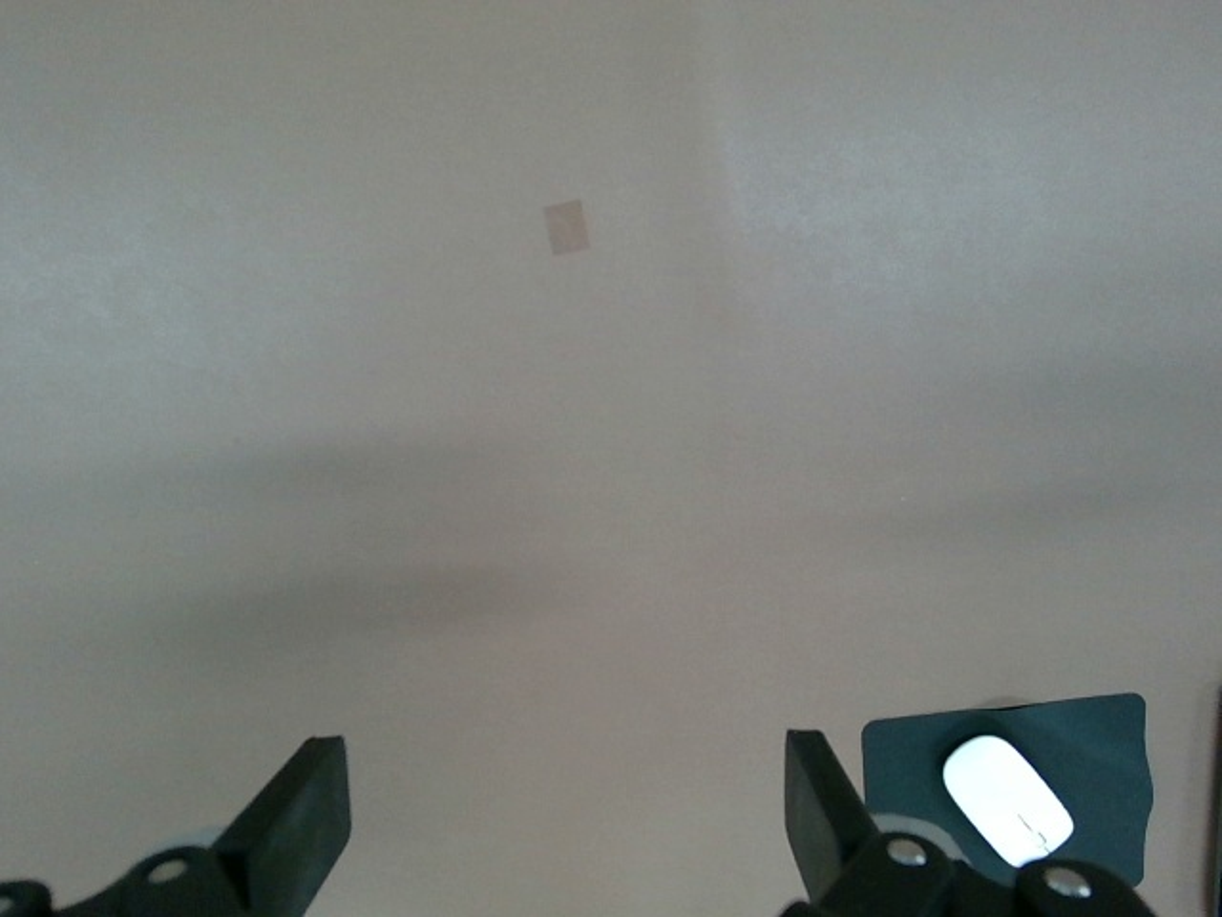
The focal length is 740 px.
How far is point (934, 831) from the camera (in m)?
0.539
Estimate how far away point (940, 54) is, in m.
0.440
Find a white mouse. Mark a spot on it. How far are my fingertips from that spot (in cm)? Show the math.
Where the fingertips would meet: pixel (570, 746), depth ≈ 16.4 cm
White mouse: pixel (1007, 795), depth ≈ 51.3 cm
Forward = object depth - fingertip depth = 51.3 - 16.4 = 34.9 cm
Right of the fingertips ≈ 28.3 cm
Down from the fingertips ≈ 16.8 cm
Total distance = sqrt(forward^2 + right^2 + down^2) = sqrt(34.9^2 + 28.3^2 + 16.8^2) = 48.0 cm
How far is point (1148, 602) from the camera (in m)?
0.510
